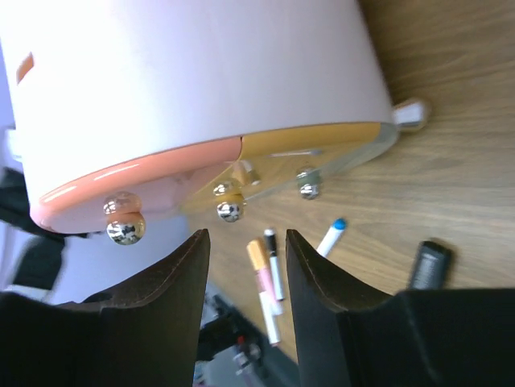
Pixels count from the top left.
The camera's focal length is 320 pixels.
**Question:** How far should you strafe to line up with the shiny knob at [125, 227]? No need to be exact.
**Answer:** Left: 0.07 metres

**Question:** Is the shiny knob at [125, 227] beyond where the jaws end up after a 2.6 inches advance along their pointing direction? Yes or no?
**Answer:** No

